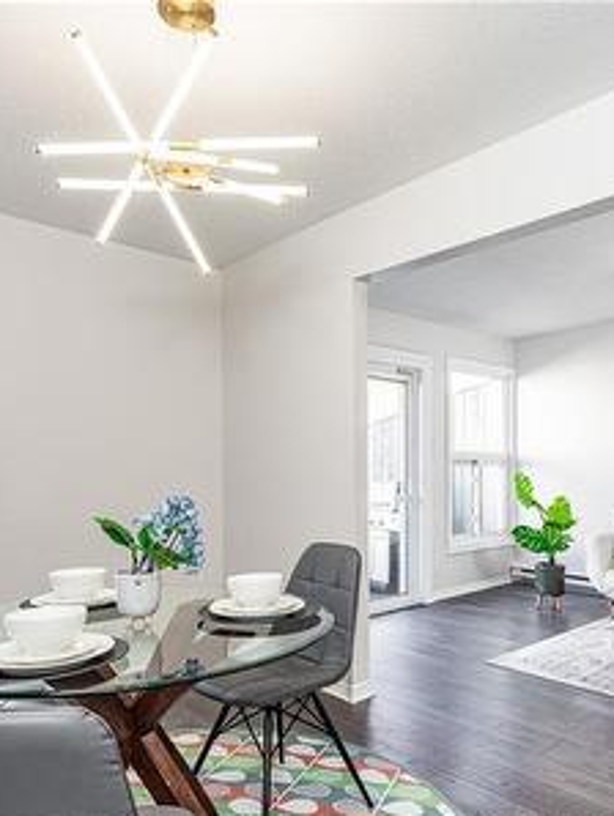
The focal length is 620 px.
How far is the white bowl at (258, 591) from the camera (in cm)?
190.9
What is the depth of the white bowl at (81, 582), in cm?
199.3
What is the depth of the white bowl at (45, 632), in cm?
141.4
